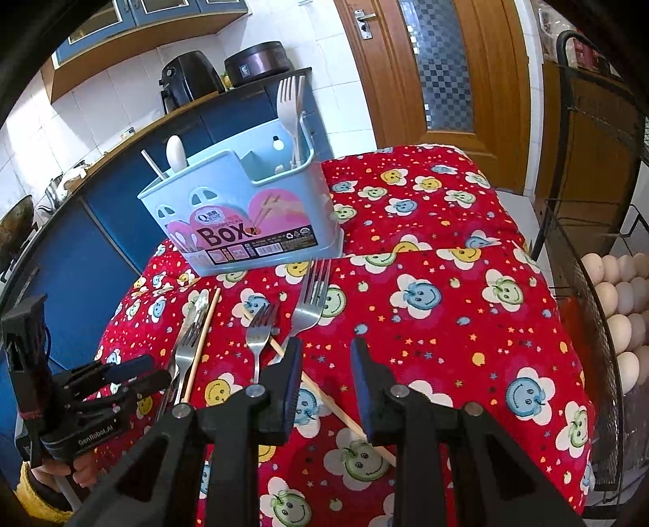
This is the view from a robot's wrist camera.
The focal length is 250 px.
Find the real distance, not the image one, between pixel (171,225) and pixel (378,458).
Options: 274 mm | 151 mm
274 mm
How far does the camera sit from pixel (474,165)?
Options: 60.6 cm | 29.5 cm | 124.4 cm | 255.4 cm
29.5 cm
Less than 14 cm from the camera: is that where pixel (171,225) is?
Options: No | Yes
No
